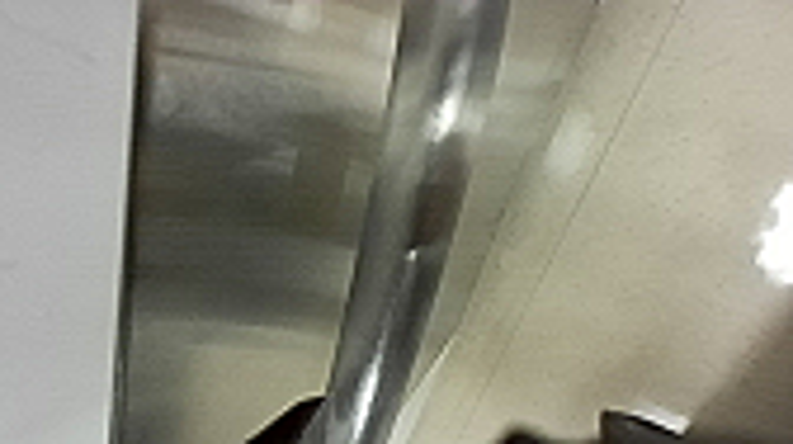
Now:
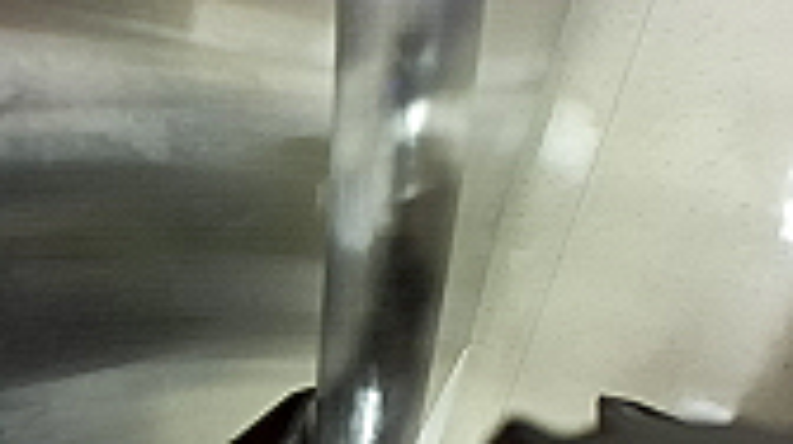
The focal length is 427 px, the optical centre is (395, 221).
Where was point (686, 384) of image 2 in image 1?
[651, 391]
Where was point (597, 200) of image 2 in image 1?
[591, 211]
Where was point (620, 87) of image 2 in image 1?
[627, 106]
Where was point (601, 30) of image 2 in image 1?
[616, 49]
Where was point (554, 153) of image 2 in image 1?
[558, 161]
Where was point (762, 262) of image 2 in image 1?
[735, 285]
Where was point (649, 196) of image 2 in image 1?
[640, 212]
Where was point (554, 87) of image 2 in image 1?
[564, 98]
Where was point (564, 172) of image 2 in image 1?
[563, 181]
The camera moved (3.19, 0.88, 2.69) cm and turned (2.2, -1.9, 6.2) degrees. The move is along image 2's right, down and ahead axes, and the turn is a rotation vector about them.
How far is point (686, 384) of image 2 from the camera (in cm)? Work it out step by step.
Match in image 1: (651, 391)
Lens distortion: small
With the camera's turn undone = (651, 391) rotated by (-2.2, 1.9, -6.2) degrees = (693, 383)
Shift in x = 693 - 686 = 7 px, too small to triangulate
Estimated depth ~ 77.6 cm
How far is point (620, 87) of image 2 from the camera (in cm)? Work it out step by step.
Match in image 1: (627, 106)
Lens distortion: small
With the camera's turn undone = (627, 106) rotated by (-2.2, 1.9, -6.2) degrees = (630, 96)
Shift in x = 630 - 620 = 10 px
Pixels from centre = 630 - 395 = 235 px
Depth = (focal length * move right - pixels from centre * move ahead) / shift = (427 * 3.19 - 235 * 2.69) / 10 = (1362.13 - 632.15) / 10 = 729.98 / 10 = 73.0 cm
